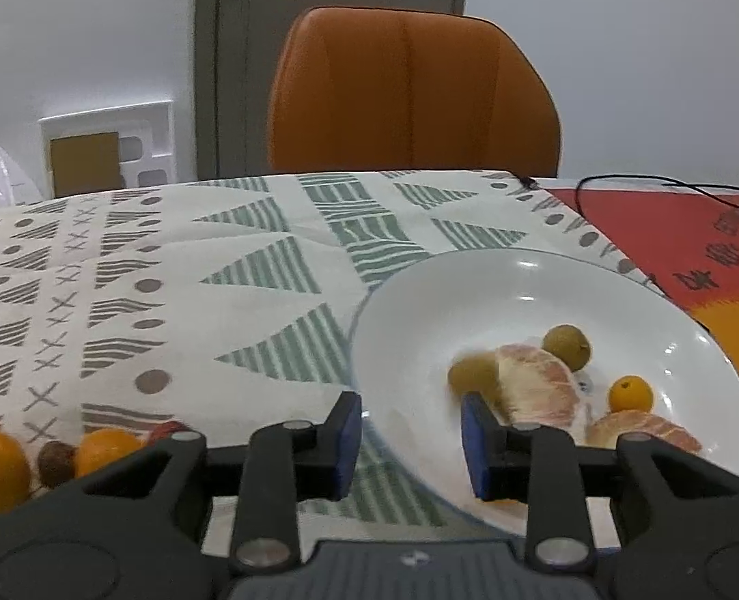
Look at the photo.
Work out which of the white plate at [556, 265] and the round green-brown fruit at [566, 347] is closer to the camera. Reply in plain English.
Looks like the round green-brown fruit.
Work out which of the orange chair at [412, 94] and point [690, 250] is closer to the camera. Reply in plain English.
Looks like point [690, 250].
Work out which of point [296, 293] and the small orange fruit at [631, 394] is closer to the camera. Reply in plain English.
Looks like the small orange fruit at [631, 394].
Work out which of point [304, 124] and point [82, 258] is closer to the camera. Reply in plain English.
Looks like point [82, 258].
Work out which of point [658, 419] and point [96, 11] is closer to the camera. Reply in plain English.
Looks like point [658, 419].
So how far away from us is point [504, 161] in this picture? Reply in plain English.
Maybe 79.2 centimeters.
